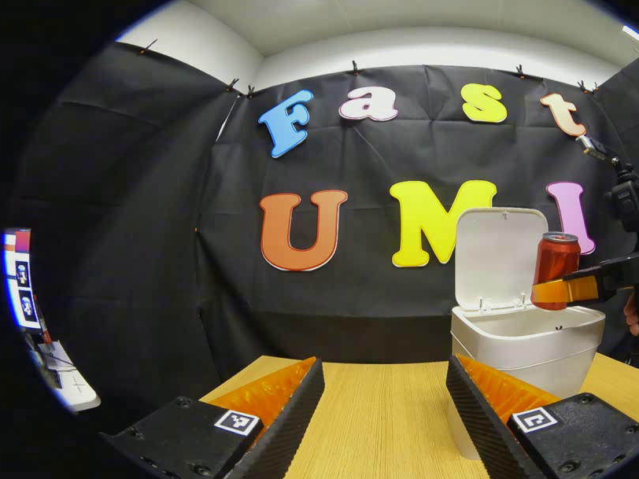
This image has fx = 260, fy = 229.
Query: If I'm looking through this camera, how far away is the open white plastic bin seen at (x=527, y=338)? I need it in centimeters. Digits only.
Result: 16.4
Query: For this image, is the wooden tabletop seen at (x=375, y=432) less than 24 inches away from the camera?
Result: yep
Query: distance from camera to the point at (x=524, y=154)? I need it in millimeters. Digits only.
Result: 593
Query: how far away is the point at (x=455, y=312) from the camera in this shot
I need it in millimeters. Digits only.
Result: 327
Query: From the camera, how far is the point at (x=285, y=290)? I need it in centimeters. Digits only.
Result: 76.0
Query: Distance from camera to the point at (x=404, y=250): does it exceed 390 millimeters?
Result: yep
